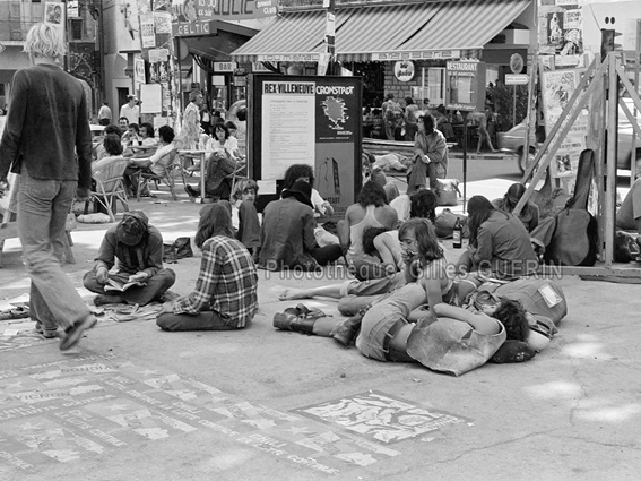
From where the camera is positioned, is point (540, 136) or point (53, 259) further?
point (540, 136)

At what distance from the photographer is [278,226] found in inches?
385

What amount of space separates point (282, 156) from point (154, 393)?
5850mm

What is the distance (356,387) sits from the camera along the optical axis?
5.96 meters

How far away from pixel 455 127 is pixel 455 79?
1394 cm

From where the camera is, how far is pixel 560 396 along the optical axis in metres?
5.81

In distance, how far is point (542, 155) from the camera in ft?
34.2

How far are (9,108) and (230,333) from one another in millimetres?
2235

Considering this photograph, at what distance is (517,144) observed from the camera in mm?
21310

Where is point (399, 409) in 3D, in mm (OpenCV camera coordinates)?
(432, 919, 5514)

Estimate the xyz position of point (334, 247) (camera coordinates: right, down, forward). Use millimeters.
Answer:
(135, 67, 10031)

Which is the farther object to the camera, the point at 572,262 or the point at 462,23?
the point at 462,23

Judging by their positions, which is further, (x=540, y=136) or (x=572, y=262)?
(x=540, y=136)

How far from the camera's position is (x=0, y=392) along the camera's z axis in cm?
572

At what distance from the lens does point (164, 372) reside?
6.20 metres

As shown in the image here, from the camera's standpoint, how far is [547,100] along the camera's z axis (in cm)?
1174

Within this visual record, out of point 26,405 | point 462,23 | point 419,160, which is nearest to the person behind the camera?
point 26,405

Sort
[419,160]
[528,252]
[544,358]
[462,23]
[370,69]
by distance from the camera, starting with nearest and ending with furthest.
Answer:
1. [544,358]
2. [528,252]
3. [419,160]
4. [462,23]
5. [370,69]

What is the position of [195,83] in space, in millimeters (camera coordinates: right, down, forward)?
(-4338, -5433, 34957)

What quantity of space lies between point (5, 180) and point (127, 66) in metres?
41.0

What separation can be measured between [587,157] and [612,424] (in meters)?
5.23

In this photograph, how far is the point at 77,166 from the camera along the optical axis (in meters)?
6.51

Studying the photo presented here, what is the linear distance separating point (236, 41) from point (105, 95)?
62.3 feet
